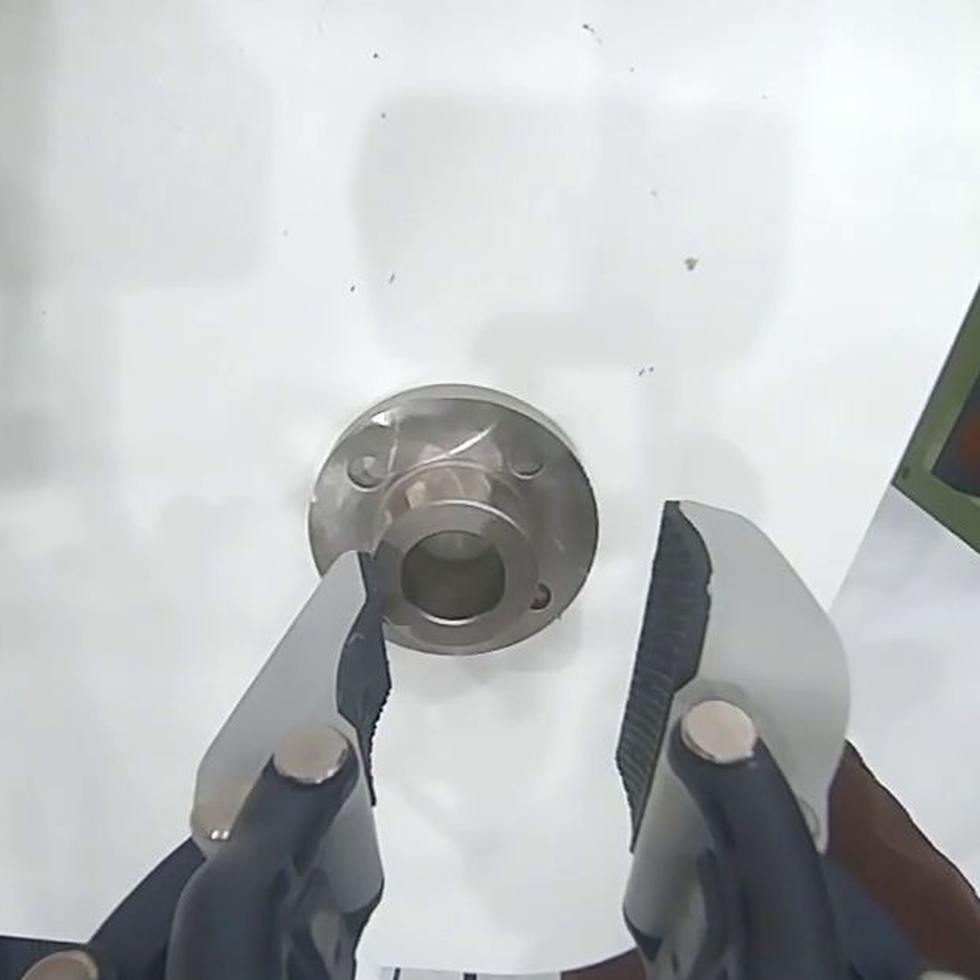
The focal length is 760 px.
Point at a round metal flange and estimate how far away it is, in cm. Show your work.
Pixel: (466, 499)
Opposite edges: (357, 418), (556, 616)
Size in the image = √((556 − 357)² + (616 − 418)²) = 281 px
Actual size ≈ 5.3 cm
Distance = focal length × actual size ÷ size in the image = 760 × 5.3 ÷ 281 = 14.3 cm
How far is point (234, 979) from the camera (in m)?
0.064
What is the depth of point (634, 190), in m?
0.124
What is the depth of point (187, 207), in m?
0.122
